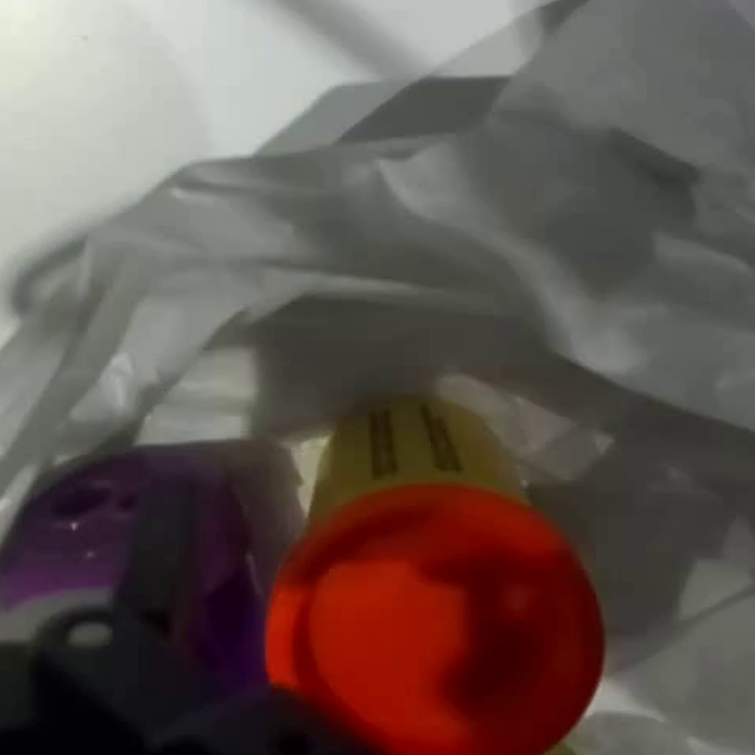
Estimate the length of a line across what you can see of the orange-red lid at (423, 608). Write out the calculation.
Physical size ≈ 5.0 cm
Edges: (308, 535), (583, 711)
Apparent size = √((583 − 308)² + (711 − 535)²) = 326 px
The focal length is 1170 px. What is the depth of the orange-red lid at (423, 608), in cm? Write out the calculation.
Distance from the camera = focal length × physical size ÷ apparent size = 1170 × 5.0 ÷ 326 = 17.9 cm
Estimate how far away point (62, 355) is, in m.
0.150
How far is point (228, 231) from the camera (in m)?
0.143
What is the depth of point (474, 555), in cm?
17.2
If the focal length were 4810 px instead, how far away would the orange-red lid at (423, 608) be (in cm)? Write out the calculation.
Distance from the camera = focal length × physical size ÷ apparent size = 4810 × 5.0 ÷ 326 = 73.8 cm
